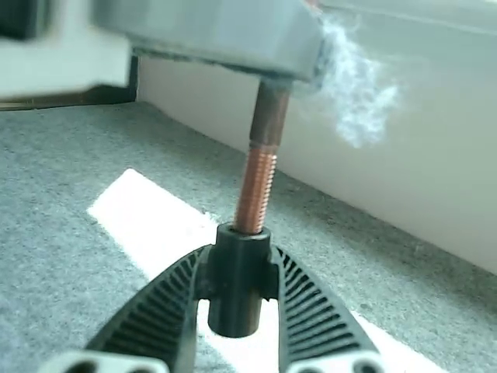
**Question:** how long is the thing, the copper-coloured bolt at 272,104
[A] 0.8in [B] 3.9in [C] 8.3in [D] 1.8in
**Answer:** D

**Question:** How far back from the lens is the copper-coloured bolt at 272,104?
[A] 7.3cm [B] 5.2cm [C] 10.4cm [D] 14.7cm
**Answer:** C

